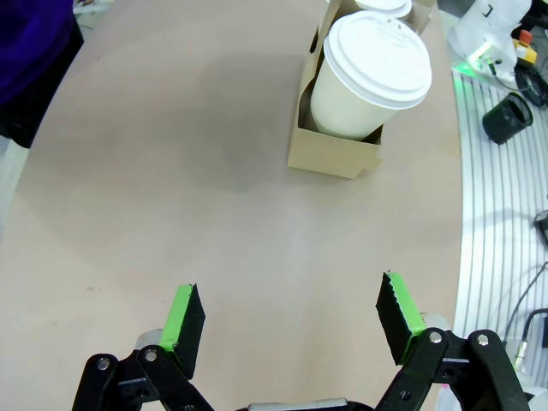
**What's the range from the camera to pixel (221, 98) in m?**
0.387m

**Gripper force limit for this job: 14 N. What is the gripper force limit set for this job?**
14 N

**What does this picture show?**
A two-fingered gripper with green-edged fingers is over a tan tabletop, with white-lidded cups in a cardboard holder ahead and a ridged metallic surface with equipment on the right.

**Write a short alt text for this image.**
Robot gripper facing lidded paper cups in a cardboard carrier on a tan table.

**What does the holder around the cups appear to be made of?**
Brown cardboard

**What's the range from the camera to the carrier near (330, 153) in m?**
0.306m

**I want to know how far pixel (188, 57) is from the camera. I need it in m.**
0.403m

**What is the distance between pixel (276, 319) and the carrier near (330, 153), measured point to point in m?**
0.184m

